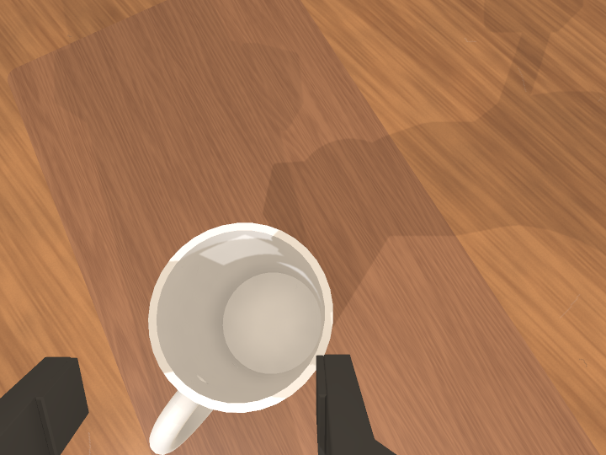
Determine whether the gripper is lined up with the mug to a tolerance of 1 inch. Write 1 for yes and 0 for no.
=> 0
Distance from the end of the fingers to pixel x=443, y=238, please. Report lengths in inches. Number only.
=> 7.6
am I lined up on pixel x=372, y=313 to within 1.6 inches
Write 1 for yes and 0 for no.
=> 0
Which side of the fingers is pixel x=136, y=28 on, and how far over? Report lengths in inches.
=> 3.9 left
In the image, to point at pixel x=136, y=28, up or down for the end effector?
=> up
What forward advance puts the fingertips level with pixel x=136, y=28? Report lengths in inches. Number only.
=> 9.6
